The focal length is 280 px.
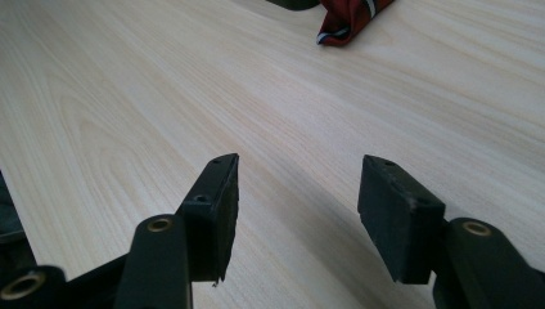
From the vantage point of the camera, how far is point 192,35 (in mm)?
215

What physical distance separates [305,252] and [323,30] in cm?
13.1

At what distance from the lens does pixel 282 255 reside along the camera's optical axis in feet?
0.44

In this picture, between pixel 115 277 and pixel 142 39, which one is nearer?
pixel 115 277

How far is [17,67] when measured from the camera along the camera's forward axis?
0.884ft

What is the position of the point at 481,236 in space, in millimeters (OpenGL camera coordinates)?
(47, -18, -62)

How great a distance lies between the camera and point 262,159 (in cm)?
15.7

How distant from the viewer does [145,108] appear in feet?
0.65

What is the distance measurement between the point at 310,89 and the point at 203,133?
0.07 metres

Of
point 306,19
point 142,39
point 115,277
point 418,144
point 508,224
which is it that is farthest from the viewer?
point 142,39

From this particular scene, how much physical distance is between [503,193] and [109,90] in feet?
0.83

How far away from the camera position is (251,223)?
5.66 inches

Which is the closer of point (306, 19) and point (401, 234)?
point (401, 234)

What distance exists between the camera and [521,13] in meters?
0.15

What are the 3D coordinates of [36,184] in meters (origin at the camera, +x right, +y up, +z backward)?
(-0.168, -0.022, -0.198)

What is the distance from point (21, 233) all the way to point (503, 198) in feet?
1.27

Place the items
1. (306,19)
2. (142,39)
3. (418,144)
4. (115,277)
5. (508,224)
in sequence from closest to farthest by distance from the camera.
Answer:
(115,277)
(508,224)
(418,144)
(306,19)
(142,39)

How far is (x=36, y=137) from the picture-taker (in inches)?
8.63

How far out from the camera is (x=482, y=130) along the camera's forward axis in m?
0.13

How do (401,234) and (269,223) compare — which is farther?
(269,223)

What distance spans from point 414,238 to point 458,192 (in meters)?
0.07

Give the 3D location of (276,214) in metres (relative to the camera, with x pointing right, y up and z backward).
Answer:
(0.002, -0.030, -0.142)

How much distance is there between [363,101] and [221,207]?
0.359ft
